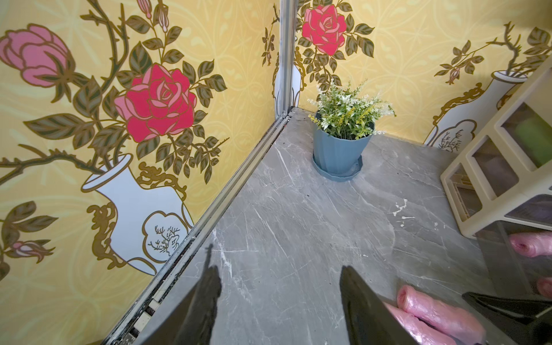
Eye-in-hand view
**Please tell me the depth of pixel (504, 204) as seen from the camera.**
~316 millimeters

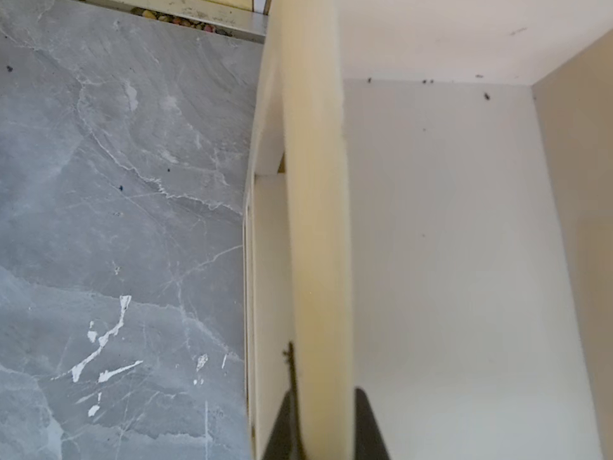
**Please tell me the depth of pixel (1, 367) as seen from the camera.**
~307 millimeters

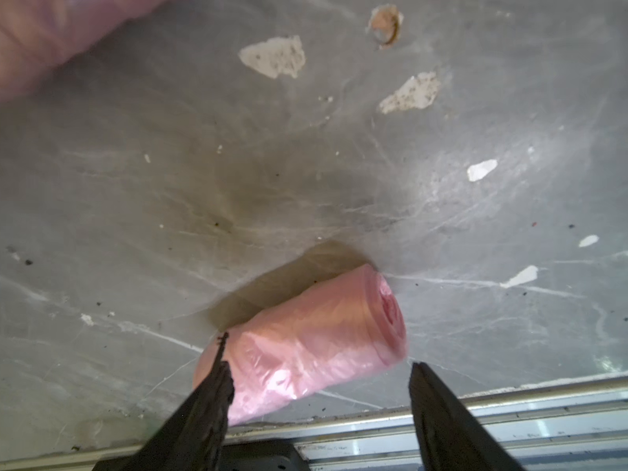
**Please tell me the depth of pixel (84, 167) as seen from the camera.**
~114 millimeters

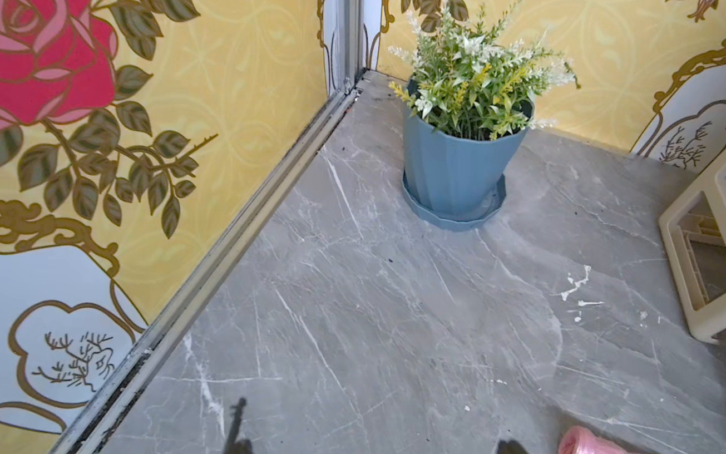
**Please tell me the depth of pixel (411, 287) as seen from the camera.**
~403 millimeters

